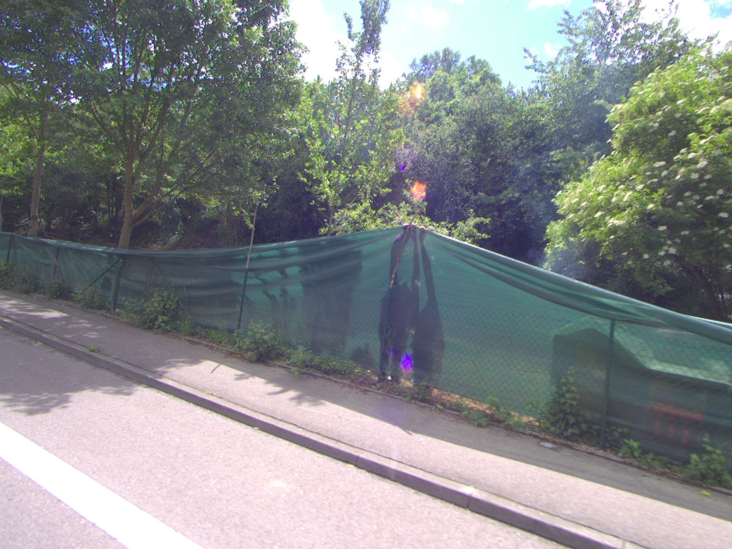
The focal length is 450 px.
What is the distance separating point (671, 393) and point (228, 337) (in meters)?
6.39

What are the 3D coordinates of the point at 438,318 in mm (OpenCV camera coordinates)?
(915, 541, 5664)

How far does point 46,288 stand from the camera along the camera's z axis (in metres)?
11.0

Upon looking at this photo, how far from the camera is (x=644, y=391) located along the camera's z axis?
435 centimetres

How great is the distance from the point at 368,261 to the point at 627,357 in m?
3.34

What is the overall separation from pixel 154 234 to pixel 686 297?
30.6 m

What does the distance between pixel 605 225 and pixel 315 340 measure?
231 inches

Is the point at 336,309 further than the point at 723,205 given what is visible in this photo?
No

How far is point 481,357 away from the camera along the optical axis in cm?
514

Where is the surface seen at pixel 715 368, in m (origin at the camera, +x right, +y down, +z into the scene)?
(3.28, 0.85, 4.03)

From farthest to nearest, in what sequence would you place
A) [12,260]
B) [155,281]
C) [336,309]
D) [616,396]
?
[12,260]
[155,281]
[336,309]
[616,396]

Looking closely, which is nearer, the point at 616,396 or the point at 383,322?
the point at 616,396

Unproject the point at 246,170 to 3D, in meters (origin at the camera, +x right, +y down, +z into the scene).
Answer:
(-2.45, -2.06, 9.55)

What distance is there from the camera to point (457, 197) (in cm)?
1879

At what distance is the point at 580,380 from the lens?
4458mm

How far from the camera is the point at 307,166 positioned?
30.9ft

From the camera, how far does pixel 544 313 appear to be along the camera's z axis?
488 cm

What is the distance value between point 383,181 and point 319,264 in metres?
3.99

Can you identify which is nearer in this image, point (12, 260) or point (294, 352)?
point (294, 352)

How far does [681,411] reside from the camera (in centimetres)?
416

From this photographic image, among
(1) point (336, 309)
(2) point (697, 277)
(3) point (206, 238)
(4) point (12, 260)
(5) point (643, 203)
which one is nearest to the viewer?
(1) point (336, 309)

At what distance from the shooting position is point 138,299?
9239 millimetres

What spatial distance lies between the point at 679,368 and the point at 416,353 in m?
2.88
